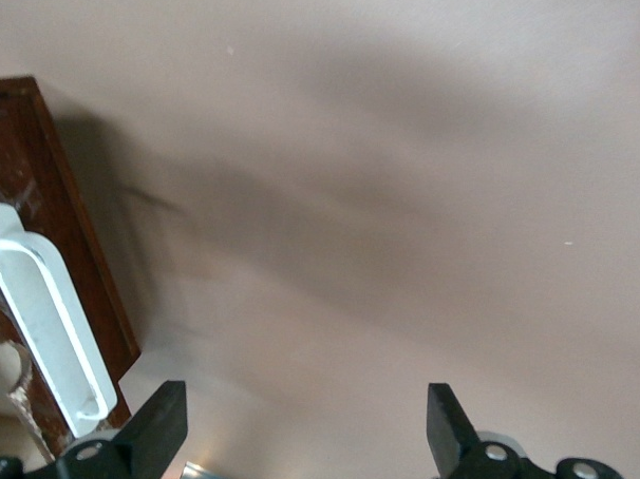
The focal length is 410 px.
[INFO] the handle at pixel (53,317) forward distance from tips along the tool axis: 0.165 m
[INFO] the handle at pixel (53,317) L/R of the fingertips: left
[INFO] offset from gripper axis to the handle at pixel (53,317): left by 0.216 m / down by 0.041 m
